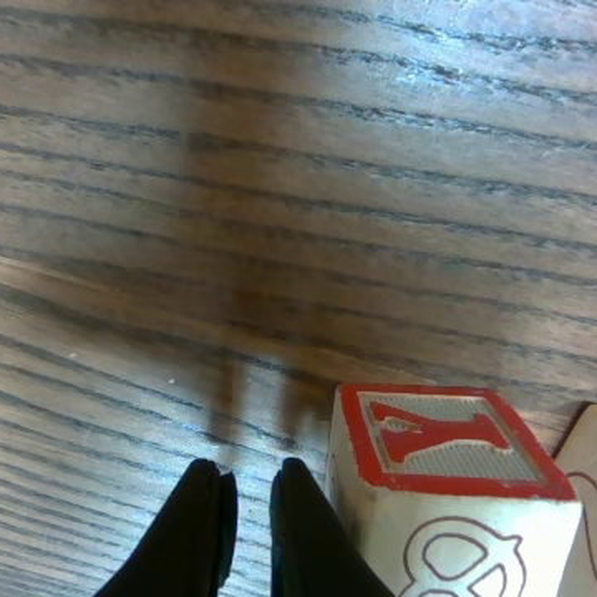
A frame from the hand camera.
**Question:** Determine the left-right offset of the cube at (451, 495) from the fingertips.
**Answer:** right 1.2 in

